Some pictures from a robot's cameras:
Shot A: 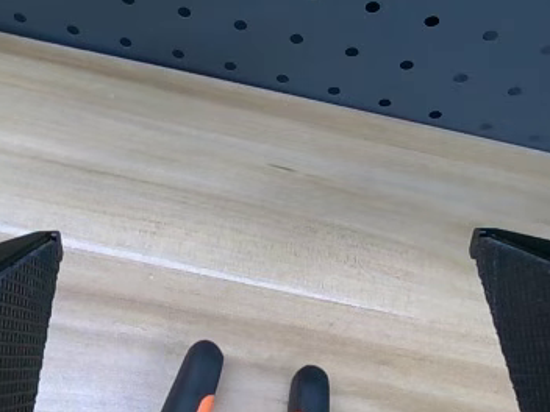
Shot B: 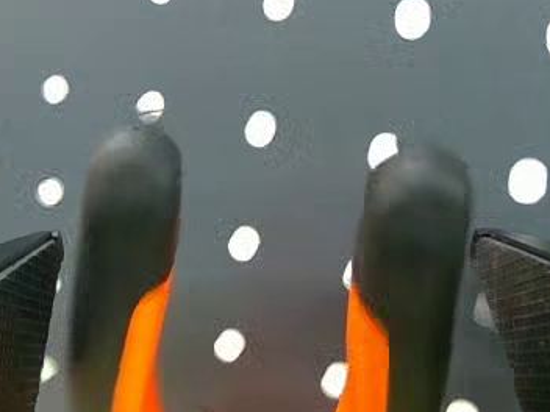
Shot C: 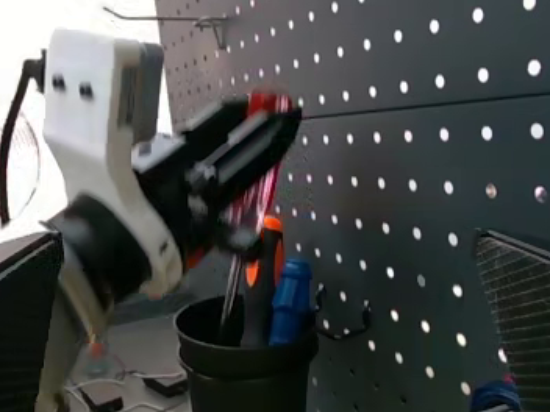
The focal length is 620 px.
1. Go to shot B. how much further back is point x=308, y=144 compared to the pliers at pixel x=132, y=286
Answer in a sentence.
That's about 4.0 cm.
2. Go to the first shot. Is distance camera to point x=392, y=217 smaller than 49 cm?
Yes
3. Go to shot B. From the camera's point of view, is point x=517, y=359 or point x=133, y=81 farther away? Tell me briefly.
Point x=133, y=81, by depth.
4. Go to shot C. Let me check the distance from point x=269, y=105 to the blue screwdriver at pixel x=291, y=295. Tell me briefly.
About 11.9 cm, straight-line.
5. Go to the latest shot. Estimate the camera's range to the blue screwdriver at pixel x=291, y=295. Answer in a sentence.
Its depth is about 34.9 cm.
